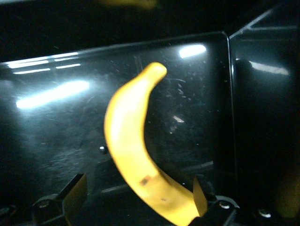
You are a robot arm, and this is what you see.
In 3D, how far are the fingertips from the banana at (134,150)?

3.0 centimeters away.

